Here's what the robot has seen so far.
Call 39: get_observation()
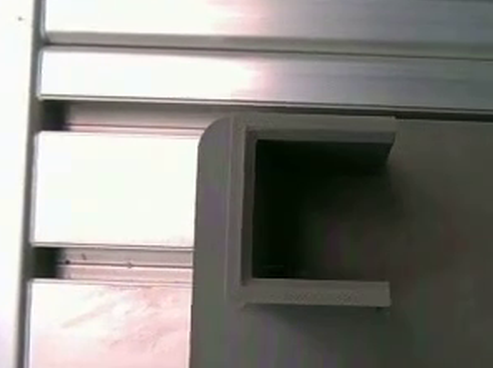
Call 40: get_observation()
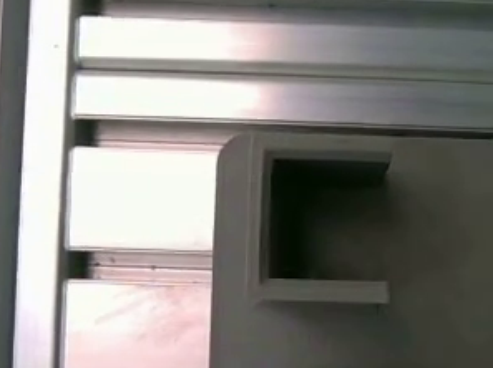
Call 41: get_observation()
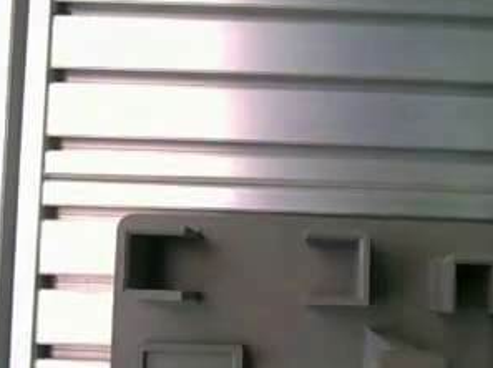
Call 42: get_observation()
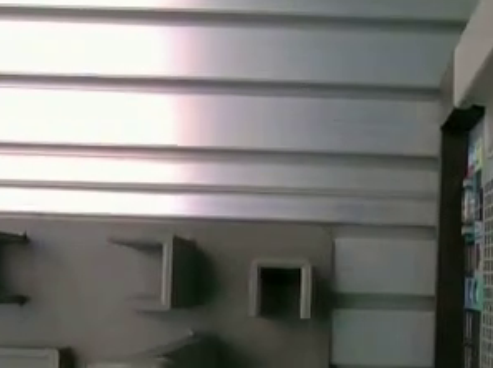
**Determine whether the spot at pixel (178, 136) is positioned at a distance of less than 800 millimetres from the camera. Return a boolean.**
True

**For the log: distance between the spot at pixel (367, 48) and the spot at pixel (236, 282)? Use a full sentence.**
A straight line from the spot at pixel (367, 48) to the spot at pixel (236, 282) would be 153 millimetres long.

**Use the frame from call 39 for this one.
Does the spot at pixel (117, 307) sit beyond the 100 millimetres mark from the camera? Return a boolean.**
True

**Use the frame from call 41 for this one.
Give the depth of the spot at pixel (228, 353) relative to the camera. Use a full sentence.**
Measured from the camera, the spot at pixel (228, 353) is 353 millimetres away.

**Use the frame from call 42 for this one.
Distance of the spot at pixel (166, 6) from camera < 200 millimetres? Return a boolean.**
False

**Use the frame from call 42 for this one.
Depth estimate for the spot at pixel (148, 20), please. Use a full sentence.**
The z-distance from the camera to the spot at pixel (148, 20) is 402 millimetres.

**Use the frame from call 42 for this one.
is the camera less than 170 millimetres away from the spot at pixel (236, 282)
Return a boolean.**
False

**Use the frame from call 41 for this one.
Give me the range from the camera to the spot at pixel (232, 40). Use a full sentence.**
The spot at pixel (232, 40) appears at a camera distance of 398 millimetres.

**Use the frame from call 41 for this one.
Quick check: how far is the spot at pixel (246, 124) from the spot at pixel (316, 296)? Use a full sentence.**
The vector from the spot at pixel (246, 124) to the spot at pixel (316, 296) has a length of 114 millimetres.

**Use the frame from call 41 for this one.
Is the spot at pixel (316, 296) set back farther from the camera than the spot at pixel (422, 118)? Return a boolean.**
False

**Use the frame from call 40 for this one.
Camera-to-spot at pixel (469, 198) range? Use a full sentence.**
The spot at pixel (469, 198) has a depth from the camera of 186 millimetres.

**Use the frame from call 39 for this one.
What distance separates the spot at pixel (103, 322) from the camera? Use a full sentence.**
The z-distance from the camera to the spot at pixel (103, 322) is 180 millimetres.

